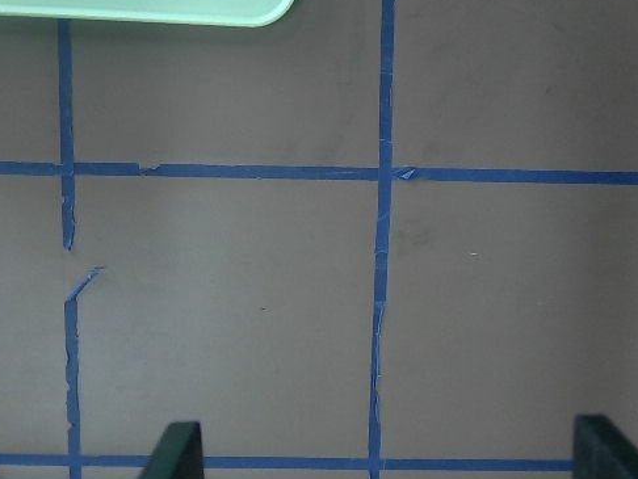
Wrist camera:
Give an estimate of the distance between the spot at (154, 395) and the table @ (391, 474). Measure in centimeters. They're about 20.2 cm apart.
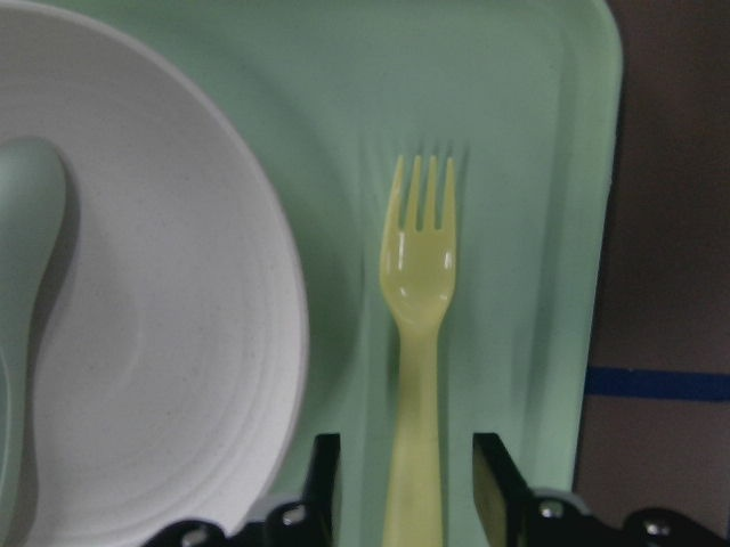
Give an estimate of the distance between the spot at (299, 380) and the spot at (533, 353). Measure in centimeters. They're about 8.0 cm apart.
